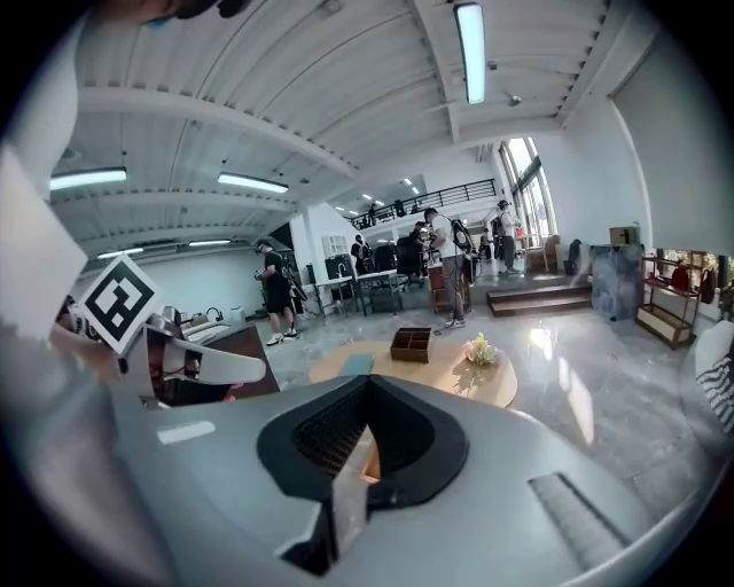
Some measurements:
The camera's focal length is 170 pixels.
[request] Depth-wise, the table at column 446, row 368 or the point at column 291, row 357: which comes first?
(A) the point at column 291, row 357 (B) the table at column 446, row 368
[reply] B
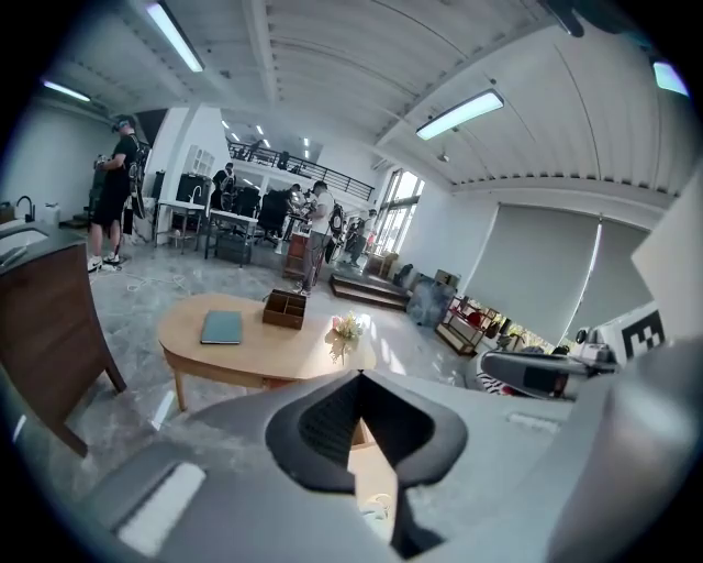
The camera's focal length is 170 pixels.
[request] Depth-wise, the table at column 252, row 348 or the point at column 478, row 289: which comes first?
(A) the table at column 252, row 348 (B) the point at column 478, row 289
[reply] A
